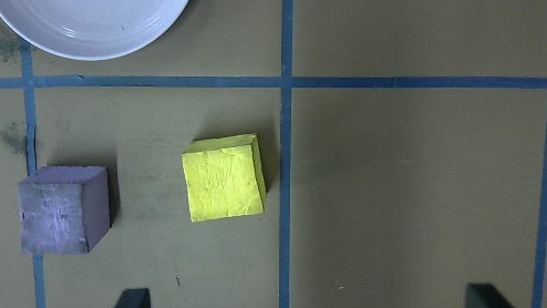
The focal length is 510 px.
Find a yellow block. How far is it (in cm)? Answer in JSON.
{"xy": [220, 167], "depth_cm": 42.0}
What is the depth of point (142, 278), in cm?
49.8
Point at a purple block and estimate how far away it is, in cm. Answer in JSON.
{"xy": [63, 198], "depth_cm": 43.0}
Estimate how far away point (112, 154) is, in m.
0.483
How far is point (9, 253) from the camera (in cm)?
50.0
